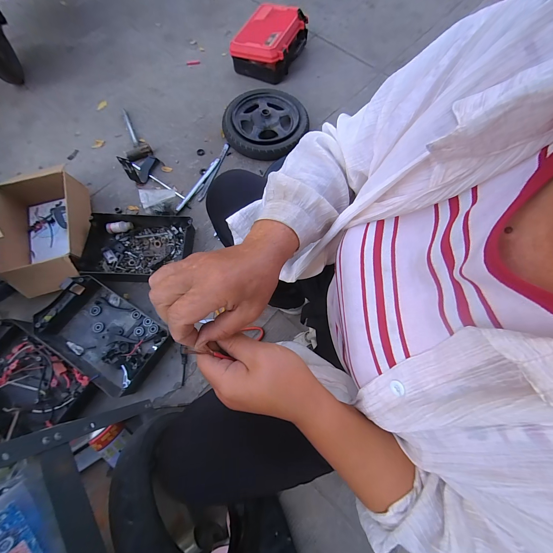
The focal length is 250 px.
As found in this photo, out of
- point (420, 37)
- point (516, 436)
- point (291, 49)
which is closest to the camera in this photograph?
point (516, 436)

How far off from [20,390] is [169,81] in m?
1.363

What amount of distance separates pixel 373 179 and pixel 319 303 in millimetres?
217

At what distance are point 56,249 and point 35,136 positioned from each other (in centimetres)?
61.1

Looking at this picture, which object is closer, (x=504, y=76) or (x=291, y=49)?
(x=504, y=76)

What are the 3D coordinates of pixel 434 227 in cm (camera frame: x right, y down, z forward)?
(13.6, -4.2, 21.8)

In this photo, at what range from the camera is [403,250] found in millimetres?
244

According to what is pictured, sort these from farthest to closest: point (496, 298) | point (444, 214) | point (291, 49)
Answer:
1. point (291, 49)
2. point (444, 214)
3. point (496, 298)

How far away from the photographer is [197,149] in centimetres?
104.1

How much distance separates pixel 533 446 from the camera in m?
0.141

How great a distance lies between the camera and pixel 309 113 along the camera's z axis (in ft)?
3.697

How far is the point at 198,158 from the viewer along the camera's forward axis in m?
1.026

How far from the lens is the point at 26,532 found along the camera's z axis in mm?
316

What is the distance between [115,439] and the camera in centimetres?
55.8

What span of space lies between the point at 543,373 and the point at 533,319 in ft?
0.114

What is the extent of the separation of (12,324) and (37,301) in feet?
0.326

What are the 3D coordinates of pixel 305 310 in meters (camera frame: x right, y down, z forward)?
(0.054, 0.064, 0.473)

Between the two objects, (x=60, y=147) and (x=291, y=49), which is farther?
(x=291, y=49)

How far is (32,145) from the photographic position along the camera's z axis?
1071 mm

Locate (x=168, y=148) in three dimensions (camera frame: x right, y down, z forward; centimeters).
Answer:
(-44.7, -53.2, 105.5)

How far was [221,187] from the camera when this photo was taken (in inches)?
18.86

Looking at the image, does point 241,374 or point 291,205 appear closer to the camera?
point 241,374

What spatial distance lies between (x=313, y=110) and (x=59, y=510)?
1.401m
